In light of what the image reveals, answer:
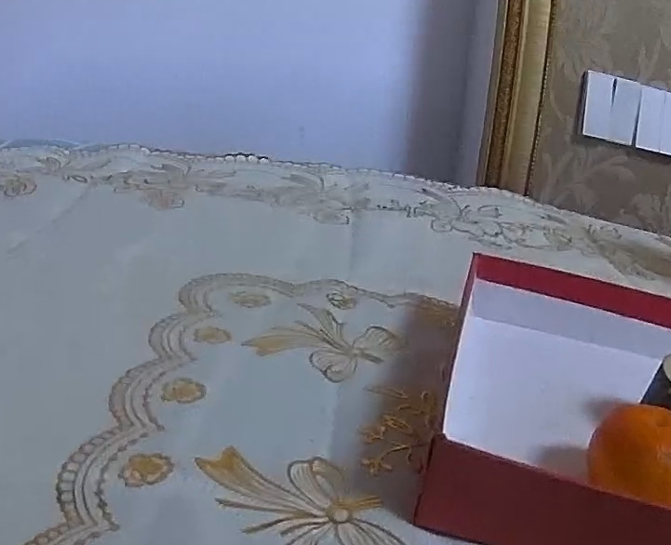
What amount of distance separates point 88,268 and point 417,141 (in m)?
0.68

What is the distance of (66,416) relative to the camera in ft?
0.78

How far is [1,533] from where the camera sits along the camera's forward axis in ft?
0.58

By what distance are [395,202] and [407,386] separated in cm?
30.5

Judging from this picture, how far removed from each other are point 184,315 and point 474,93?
2.289ft

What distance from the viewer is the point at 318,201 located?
54.6cm

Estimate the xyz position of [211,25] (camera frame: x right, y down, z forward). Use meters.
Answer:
(-0.156, -0.338, 0.890)

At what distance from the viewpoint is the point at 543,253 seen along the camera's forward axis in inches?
20.15

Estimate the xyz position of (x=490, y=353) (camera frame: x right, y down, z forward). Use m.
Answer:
(0.076, 0.038, 0.332)

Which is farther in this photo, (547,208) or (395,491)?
(547,208)

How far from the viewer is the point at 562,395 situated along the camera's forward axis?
0.992ft

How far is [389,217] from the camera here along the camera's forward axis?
51.7 cm

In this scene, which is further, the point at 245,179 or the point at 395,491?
the point at 245,179

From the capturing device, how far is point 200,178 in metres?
0.58

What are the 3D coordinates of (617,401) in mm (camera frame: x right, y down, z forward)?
(134, 55, 304)

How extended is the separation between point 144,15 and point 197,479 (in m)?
0.81

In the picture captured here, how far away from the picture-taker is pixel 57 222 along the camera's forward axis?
1.451 feet

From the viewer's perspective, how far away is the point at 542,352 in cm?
34.2

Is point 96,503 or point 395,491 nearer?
point 96,503

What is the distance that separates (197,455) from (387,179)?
1.529 ft

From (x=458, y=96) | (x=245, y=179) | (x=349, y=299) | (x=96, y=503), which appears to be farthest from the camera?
(x=458, y=96)

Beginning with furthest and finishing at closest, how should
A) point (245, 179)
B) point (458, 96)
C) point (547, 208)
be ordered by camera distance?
point (458, 96), point (547, 208), point (245, 179)

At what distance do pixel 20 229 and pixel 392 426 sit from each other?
0.29m
